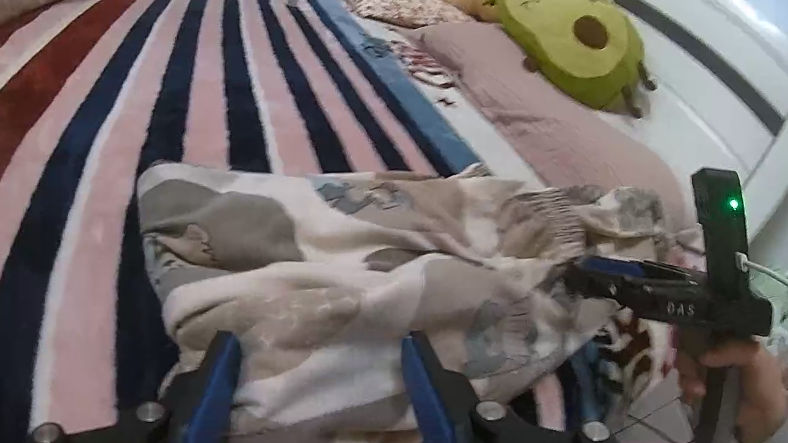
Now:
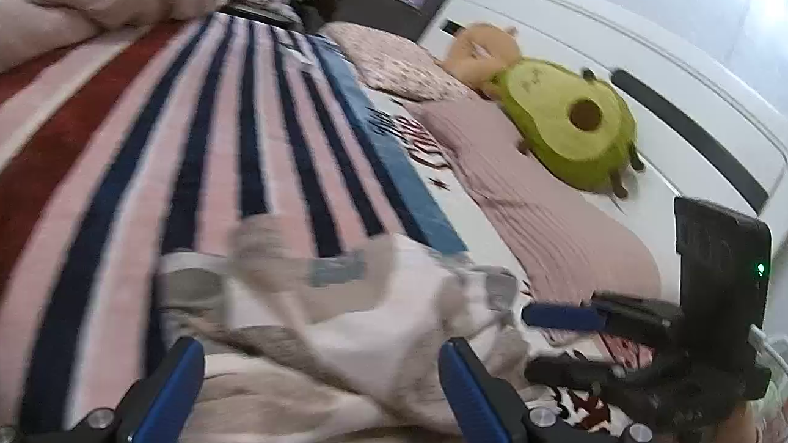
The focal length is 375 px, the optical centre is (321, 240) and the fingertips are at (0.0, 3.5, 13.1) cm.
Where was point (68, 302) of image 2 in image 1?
[36, 250]
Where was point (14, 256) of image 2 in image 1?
out of view
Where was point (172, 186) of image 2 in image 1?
[154, 115]
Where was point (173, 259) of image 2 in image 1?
[149, 176]
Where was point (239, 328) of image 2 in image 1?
[233, 252]
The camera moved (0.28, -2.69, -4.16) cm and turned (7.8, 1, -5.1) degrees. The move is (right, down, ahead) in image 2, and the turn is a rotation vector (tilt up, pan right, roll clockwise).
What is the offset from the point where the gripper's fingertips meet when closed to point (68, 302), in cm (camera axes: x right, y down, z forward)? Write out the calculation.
In image 1: (36, 250)
Lens distortion: too large to triangulate
Depth ≈ 19.7 cm
Right of the camera ≈ -16.2 cm
Down from the camera ≈ 3.9 cm
Offset = (right, down, depth) - fingertips = (-16.2, 3.9, 19.7) - (0.0, 3.5, 13.1) = (-16.2, 0.4, 6.6) cm
Would closing now pinch that exact spot? no
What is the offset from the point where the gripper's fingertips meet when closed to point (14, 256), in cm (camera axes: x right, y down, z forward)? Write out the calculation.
In image 1: out of view, so can't triangulate
Depth ≈ 19.7 cm
Right of the camera ≈ -21.6 cm
Down from the camera ≈ 1.1 cm
Offset = (right, down, depth) - fingertips = (-21.6, 1.1, 19.7) - (0.0, 3.5, 13.1) = (-21.6, -2.4, 6.6) cm
Would closing now pinch that exact spot? no
